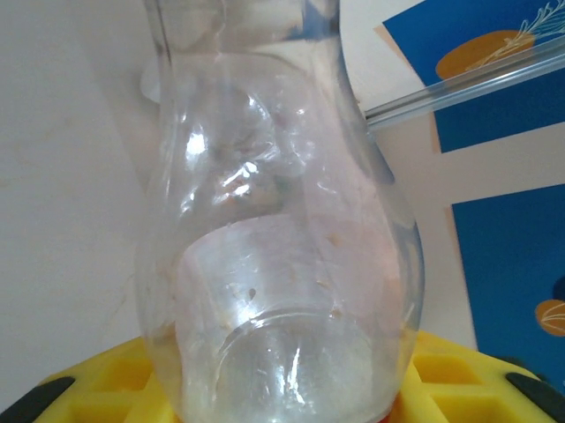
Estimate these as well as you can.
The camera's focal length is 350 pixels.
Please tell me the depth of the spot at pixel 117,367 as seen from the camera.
69 millimetres

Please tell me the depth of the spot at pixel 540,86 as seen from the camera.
641 millimetres

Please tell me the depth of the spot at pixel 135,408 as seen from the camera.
57 millimetres

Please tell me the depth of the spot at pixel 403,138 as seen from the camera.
781 millimetres

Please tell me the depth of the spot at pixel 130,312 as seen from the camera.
259 millimetres

